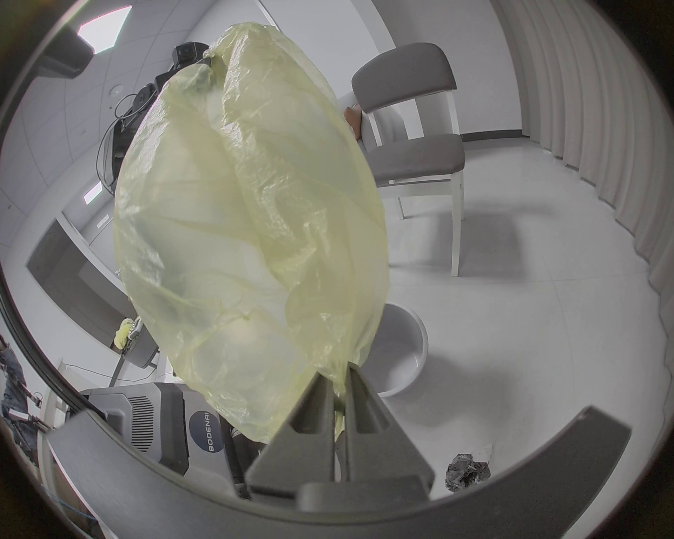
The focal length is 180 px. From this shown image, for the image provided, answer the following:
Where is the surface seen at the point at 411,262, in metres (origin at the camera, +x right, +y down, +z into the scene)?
(0.334, -0.033, 0.781)

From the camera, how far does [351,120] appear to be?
3.366 ft

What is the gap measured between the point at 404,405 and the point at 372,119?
109.6 cm

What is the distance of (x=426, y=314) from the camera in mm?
601

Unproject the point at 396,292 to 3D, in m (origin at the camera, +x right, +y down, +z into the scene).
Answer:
(0.245, 0.090, 0.718)

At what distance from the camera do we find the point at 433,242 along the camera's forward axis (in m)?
0.80

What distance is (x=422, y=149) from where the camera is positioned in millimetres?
481

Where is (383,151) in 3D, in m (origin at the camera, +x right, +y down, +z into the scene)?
(0.178, -0.447, 0.602)

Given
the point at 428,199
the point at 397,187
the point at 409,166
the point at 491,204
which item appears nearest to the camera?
the point at 409,166

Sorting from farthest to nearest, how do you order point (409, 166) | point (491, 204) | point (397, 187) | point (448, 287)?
point (491, 204) > point (448, 287) > point (397, 187) > point (409, 166)

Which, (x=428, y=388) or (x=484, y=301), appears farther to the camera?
(x=484, y=301)

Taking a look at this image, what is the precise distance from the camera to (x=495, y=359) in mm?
397

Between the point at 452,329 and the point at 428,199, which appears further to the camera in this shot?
the point at 428,199

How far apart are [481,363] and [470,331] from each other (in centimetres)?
10.7

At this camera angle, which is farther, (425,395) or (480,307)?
(480,307)

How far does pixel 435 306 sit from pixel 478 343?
19.6 centimetres

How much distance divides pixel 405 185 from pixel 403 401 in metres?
0.63

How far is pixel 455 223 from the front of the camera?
48.7 centimetres

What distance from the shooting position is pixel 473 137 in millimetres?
1369

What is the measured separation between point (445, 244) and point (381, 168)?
19.34 inches

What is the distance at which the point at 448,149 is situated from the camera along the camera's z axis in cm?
42.3

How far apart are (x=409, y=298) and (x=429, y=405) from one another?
0.38 m

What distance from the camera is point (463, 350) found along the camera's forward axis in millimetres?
465
